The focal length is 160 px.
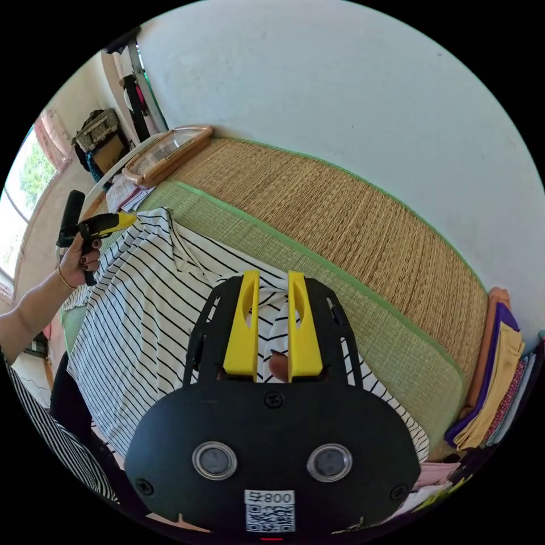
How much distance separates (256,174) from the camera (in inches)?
13.22

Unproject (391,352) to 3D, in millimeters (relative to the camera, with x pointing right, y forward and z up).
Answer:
(186, 195, -119)

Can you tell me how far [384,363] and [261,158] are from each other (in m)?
0.52

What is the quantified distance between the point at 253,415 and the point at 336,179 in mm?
412

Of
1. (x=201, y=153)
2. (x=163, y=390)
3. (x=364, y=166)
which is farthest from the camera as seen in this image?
(x=201, y=153)

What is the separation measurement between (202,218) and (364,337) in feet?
1.23

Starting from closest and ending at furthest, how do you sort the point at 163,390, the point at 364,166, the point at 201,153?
the point at 163,390, the point at 364,166, the point at 201,153

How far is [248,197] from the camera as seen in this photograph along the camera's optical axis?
0.31 meters

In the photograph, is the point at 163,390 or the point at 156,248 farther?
the point at 156,248

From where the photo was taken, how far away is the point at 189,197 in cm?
33.3

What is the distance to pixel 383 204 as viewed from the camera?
28.1 centimetres

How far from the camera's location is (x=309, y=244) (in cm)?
26.6

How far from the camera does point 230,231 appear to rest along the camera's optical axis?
28.5 cm

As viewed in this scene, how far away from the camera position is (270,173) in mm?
332

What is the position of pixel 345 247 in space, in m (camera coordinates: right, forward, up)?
(0.123, 0.258, 0.053)

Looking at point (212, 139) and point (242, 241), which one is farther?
point (212, 139)

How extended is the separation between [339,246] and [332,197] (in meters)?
0.12

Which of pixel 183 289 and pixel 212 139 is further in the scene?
pixel 212 139

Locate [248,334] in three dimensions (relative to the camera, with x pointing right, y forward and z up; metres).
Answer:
(-0.012, 0.072, -0.027)

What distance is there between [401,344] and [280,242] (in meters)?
0.27

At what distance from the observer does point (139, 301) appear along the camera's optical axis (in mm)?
249

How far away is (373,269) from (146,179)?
2.050 ft

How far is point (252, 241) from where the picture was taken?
0.28 m
